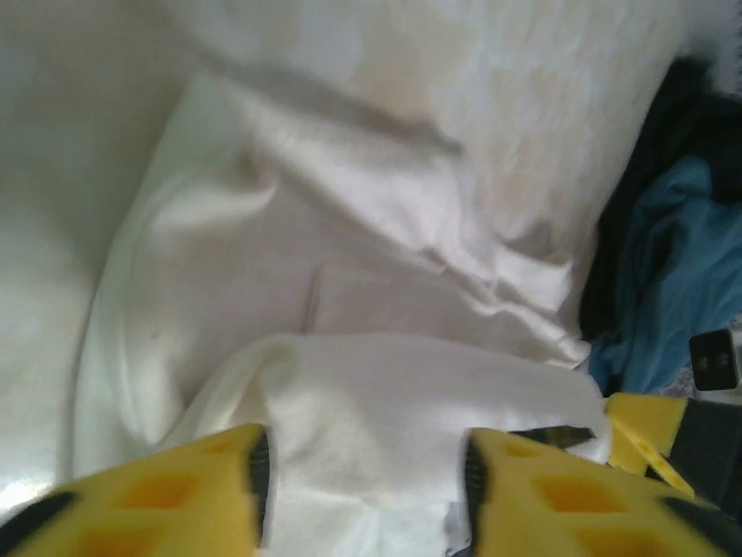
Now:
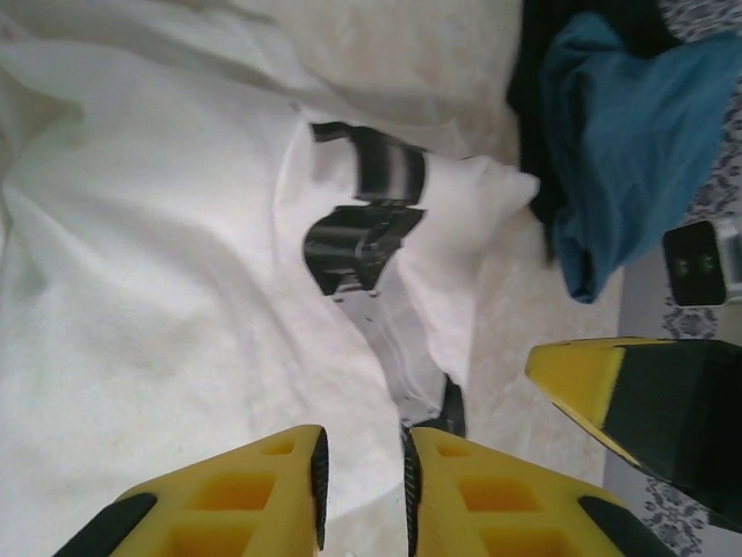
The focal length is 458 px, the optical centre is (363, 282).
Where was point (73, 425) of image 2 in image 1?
out of view
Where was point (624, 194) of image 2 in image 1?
[671, 337]
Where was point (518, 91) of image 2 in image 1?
[611, 215]
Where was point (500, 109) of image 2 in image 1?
[591, 230]
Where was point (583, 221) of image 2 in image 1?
[627, 352]
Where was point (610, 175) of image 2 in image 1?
[667, 319]
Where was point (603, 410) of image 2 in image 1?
moved
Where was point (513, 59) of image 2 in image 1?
[615, 183]
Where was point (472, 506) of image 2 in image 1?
on the gripper
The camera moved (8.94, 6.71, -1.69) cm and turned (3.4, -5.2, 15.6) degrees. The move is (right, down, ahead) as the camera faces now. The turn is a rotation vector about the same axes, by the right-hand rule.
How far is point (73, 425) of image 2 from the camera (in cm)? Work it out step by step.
Same point in image 1: out of view, so can't triangulate
Depth by eye ≈ 14.1 cm
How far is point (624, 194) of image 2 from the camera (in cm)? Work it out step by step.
Same point in image 1: (671, 337)
Lens distortion: small
With the camera's turn undone = (671, 337) rotated by (-3.4, 5.2, -15.6) degrees = (744, 272)
Parallax in x = 744 - 624 = 120 px
Pixels from centre = 744 - 363 = 381 px
Depth = (focal length × move right - pixels from centre × move ahead) / parallax = (458 × 8.94 - 381 × (-1.69)) / 120 = (4094.52 - (-643.89)) / 120 = 4738.41 / 120 = 39.5 cm
